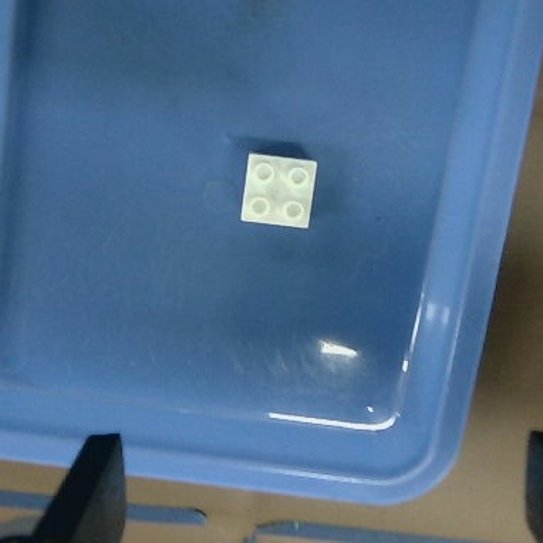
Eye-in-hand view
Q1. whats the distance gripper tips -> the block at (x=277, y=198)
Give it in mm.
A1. Approximately 201mm.

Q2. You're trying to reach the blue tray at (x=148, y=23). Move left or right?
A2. Left.

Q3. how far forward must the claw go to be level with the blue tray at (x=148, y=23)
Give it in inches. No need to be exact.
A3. Approximately 8in.

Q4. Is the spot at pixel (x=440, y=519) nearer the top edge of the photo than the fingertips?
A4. No.

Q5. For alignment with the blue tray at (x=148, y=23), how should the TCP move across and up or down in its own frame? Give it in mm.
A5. 79mm to the left, 132mm up.

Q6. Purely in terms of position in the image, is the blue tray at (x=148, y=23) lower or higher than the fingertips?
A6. Higher.

